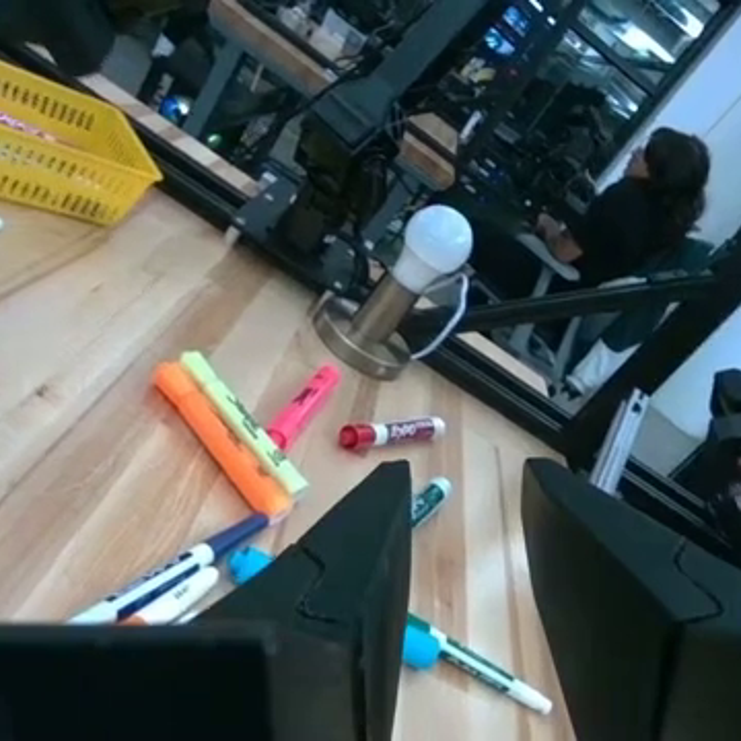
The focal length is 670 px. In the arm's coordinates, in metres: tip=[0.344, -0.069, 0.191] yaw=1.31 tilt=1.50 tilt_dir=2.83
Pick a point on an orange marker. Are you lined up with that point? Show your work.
Orange marker: at (264, 492)
Where the gripper would land, going straight down: below the image
Offset right in the image ≈ 0.005 m
Offset up in the image ≈ 0.221 m
Image right, in the arm's axes = (cos(yaw), sin(yaw)) = (cos(1.31), sin(1.31)) = (0.258, 0.966)
Image up, in the arm's axes = (-sin(yaw), cos(yaw)) = (-0.966, 0.258)
Move = offset right × image right + offset up × image up = 0.005 × (0.258, 0.966) + 0.221 × (-0.966, 0.258) = (-0.212, 0.062) m
New position = tip + move = (0.344, -0.069) + (-0.212, 0.062) = (0.132, -0.007) m
Length of the move = √((-0.212)² + 0.062²) = 0.221 m
Lined up (within 0.02 m)? 0.221 ≥ 0.02, so no
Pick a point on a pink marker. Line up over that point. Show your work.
Pink marker: at (287, 429)
Where the gripper would land, going straight down: below the image
Offset right in the image ≈ 0.005 m
Offset up in the image ≈ 0.291 m
Image right, in the arm's axes = (cos(yaw), sin(yaw)) = (cos(1.31), sin(1.31)) = (0.258, 0.966)
Image up, in the arm's axes = (-sin(yaw), cos(yaw)) = (-0.966, 0.258)
Move = offset right × image right + offset up × image up = 0.005 × (0.258, 0.966) + 0.291 × (-0.966, 0.258) = (-0.280, 0.080) m
New position = tip + move = (0.344, -0.069) + (-0.280, 0.080) = (0.064, 0.011) m
Length of the move = √((-0.280)² + 0.080²) = 0.291 m
Already lined up (within 0.02 m)? 0.291 ≥ 0.02, so no
